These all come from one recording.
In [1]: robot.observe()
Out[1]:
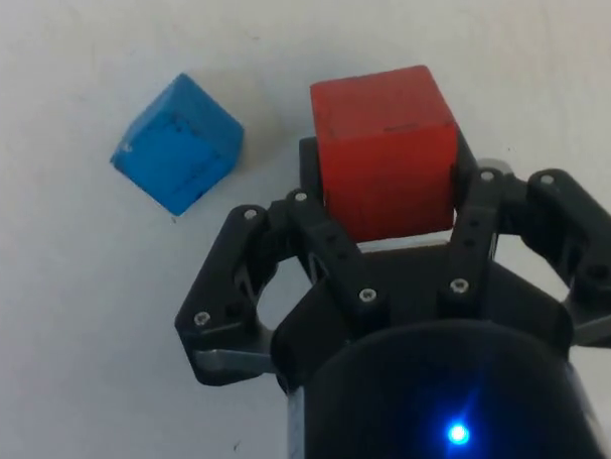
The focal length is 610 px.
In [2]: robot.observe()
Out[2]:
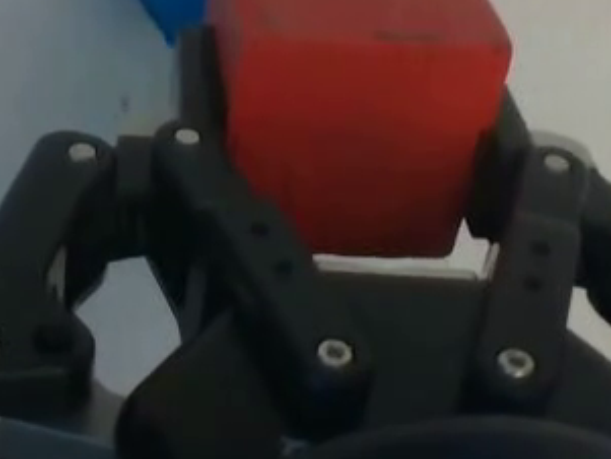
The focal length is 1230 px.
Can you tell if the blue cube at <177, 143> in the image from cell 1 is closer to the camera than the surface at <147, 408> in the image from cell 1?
Yes.
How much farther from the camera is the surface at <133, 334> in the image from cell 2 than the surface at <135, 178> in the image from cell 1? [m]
0.098 m.
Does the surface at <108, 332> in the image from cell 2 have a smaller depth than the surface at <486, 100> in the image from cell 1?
No.
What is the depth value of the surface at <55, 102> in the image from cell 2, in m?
Around 0.387 m.
